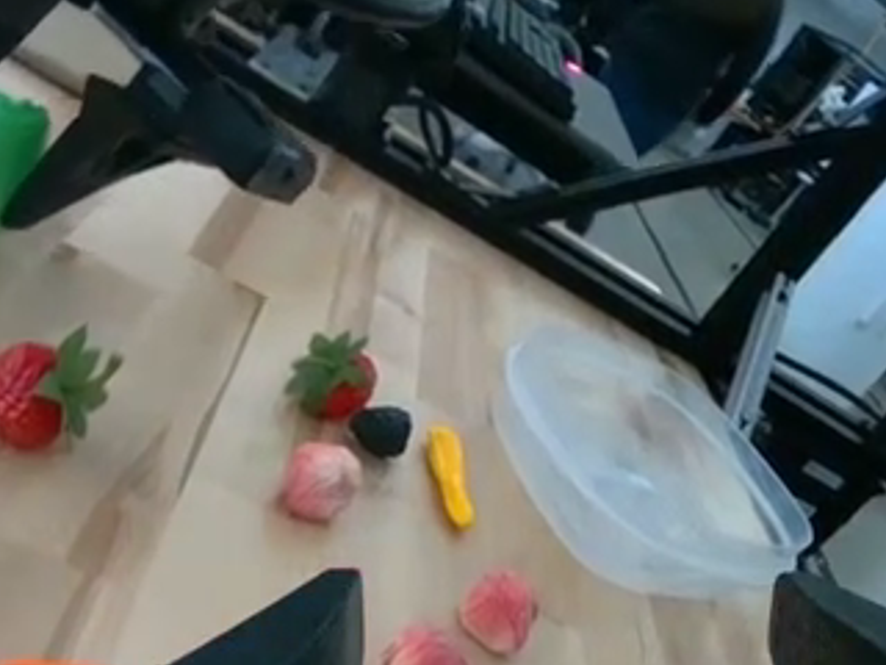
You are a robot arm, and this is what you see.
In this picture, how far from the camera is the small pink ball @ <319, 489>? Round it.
Roughly 33 centimeters from the viewpoint.

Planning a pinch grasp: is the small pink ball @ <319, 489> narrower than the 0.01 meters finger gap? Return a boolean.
false

